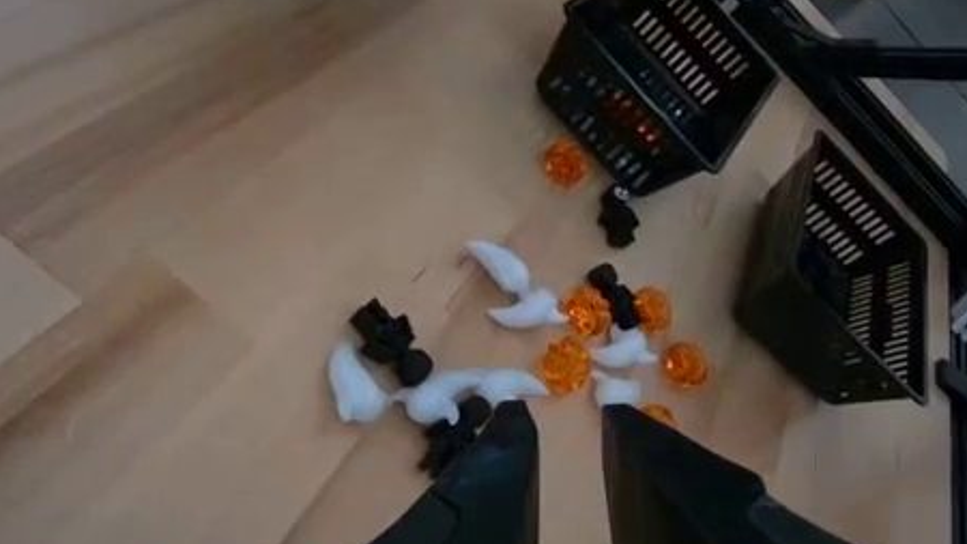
Operator: Fingertips: closer than 70 mm to the white ghost at (362, 401)?
Robot: no
